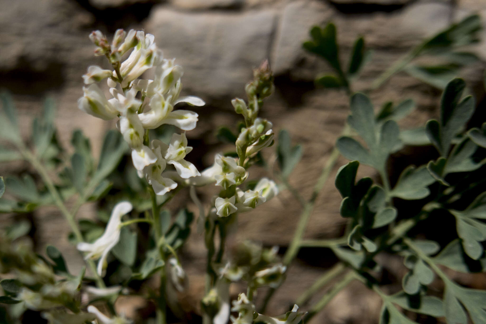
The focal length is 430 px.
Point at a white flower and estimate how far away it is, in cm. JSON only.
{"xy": [107, 236], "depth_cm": 11.8}
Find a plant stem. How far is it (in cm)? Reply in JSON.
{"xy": [61, 208], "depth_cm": 15.4}
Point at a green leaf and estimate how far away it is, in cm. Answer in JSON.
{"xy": [450, 116], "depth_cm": 13.1}
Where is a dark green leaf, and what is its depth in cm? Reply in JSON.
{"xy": [419, 304], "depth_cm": 13.1}
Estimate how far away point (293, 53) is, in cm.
18.6
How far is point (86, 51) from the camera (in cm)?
20.3
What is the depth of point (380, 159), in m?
0.136
